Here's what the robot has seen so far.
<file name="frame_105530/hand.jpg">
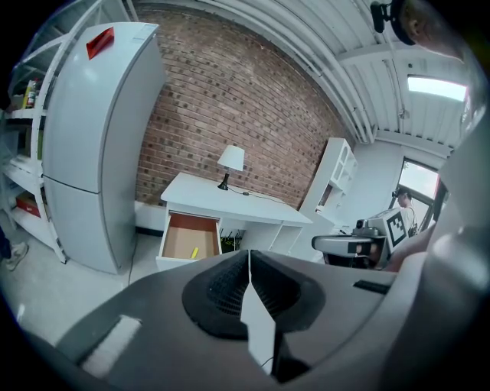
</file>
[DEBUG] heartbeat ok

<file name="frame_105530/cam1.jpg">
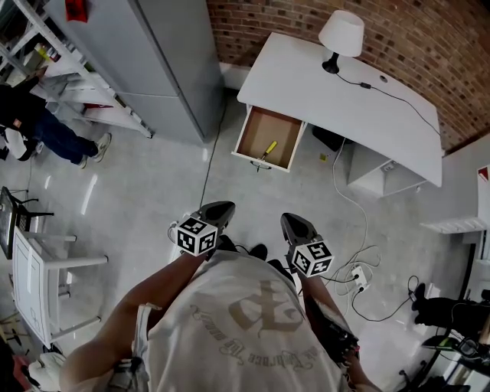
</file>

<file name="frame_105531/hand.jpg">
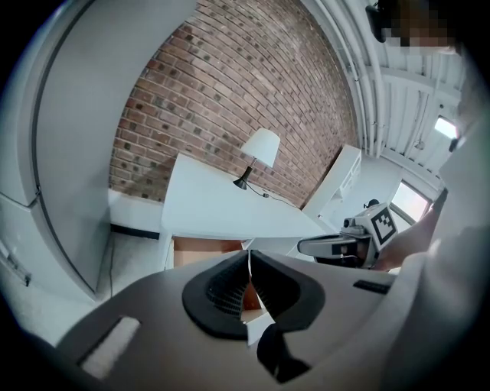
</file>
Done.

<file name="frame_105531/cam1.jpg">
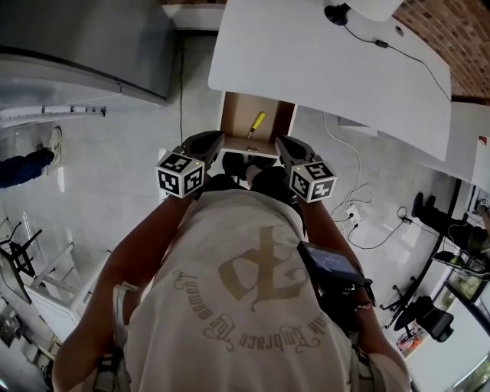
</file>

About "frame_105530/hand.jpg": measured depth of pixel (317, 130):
1.45 m.
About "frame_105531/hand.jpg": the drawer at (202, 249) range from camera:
0.44 m.
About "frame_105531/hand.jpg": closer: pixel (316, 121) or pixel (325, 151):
Pixel (316, 121).
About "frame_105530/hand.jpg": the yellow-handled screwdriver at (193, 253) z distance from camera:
0.57 m.
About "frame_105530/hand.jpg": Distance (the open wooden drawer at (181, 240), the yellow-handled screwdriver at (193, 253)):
0.12 m.
